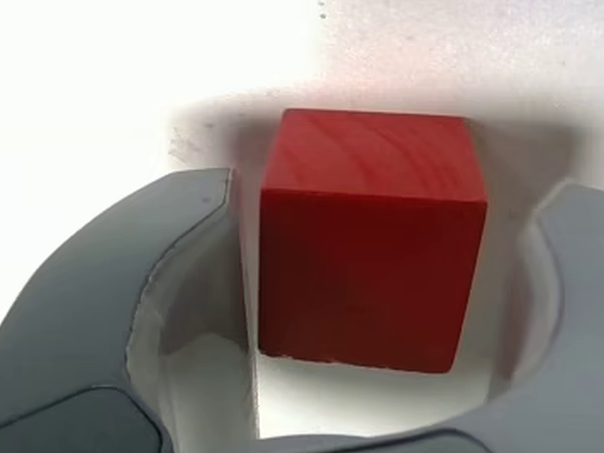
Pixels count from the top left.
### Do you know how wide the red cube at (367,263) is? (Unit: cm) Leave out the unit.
3.9

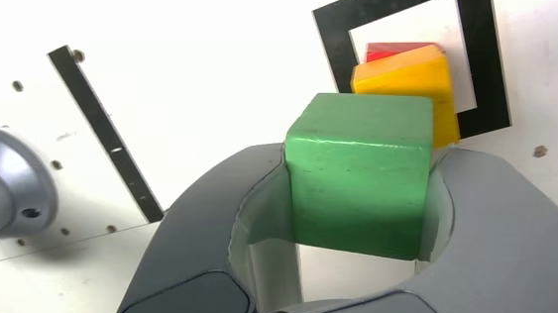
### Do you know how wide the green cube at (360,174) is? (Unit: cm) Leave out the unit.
3.7

